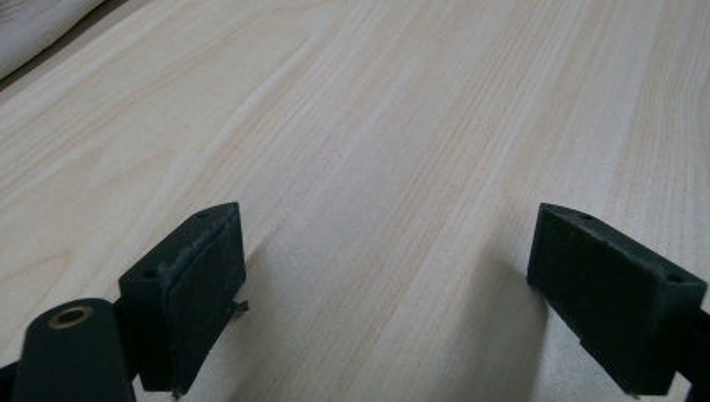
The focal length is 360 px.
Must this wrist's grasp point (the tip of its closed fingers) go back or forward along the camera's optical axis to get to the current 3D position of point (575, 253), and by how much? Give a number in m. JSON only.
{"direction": "back", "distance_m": 0.037}

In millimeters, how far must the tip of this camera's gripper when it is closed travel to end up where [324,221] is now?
19

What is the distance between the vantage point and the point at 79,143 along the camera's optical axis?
4.99 inches

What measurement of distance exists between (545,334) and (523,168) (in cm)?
5.4

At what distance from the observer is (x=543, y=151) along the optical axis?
12.6 cm

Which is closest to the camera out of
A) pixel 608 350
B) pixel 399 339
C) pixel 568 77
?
pixel 608 350

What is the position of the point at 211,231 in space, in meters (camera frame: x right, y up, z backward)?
(-0.030, -0.006, -0.076)

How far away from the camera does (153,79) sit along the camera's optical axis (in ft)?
0.46

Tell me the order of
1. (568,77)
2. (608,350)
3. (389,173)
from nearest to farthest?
(608,350) → (389,173) → (568,77)

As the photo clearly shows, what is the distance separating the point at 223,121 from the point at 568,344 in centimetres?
12.9

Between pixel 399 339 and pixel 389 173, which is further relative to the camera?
pixel 389 173

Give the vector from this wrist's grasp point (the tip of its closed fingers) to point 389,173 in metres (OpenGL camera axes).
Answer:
(0.002, 0.017, -0.008)

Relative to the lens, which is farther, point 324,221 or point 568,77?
point 568,77

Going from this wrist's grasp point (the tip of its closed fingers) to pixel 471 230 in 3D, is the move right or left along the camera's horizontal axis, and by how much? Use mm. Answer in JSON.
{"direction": "right", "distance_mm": 26}

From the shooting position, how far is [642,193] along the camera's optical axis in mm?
118

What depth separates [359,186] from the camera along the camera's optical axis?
0.391 feet

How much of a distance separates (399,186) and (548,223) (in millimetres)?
48

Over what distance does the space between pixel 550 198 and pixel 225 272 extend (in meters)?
0.10

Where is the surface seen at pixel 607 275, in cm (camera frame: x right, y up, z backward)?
(4.8, -1.4, -6.9)

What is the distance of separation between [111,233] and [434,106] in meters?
0.12

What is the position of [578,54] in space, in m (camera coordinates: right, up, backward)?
(0.092, 0.060, -0.148)

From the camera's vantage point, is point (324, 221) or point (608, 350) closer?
point (608, 350)

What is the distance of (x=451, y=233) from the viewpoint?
11.2 centimetres

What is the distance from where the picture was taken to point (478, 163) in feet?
0.41

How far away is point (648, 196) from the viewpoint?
0.385 ft

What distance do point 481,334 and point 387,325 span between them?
25mm

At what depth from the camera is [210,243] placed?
7.4 centimetres
